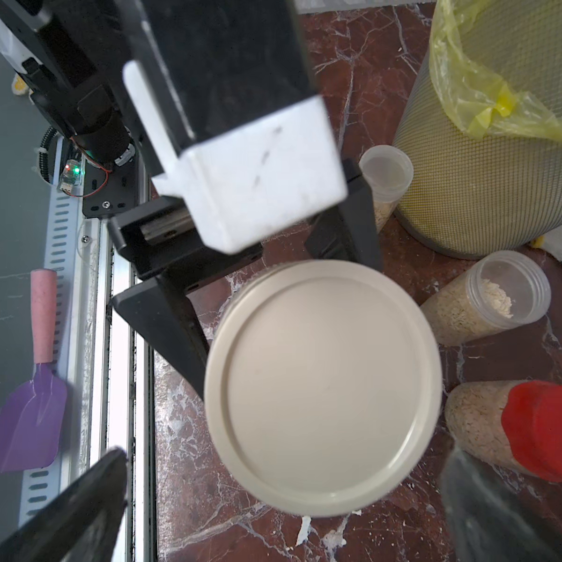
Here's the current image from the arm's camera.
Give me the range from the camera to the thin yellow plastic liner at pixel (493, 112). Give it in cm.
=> about 23.2 centimeters
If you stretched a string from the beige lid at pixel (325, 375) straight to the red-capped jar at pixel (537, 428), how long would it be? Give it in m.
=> about 0.233 meters
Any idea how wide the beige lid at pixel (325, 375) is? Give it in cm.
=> about 8.0 centimeters
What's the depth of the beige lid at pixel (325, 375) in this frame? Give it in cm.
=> about 10.7 centimeters
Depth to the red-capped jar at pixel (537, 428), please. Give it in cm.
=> about 23.8 centimeters
